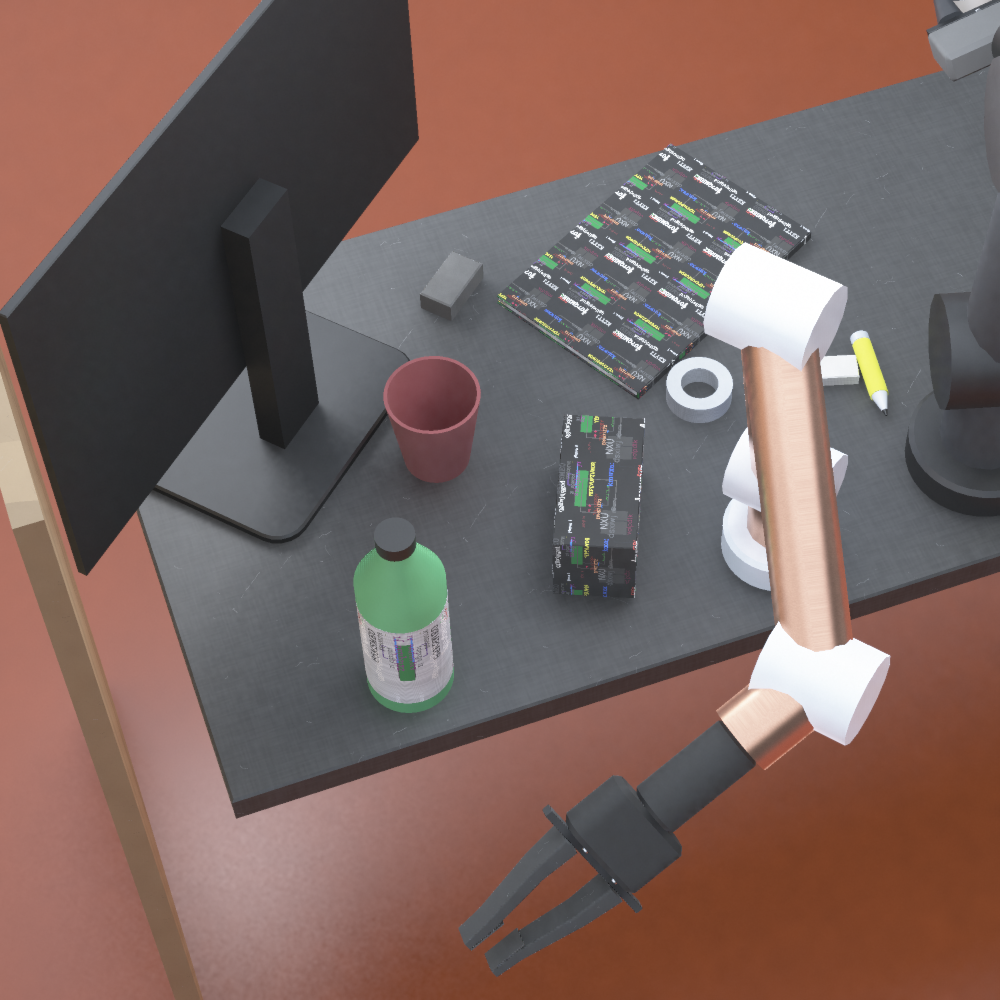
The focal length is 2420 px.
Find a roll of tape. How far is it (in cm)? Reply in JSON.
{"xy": [699, 405], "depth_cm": 203.3}
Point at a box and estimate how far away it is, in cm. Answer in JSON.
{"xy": [598, 506], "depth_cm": 191.3}
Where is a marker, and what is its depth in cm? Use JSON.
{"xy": [870, 369], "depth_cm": 205.4}
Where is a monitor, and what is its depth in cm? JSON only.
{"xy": [222, 287], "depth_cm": 186.3}
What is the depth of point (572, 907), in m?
1.694
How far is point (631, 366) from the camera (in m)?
2.070
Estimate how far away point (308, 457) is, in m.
2.025
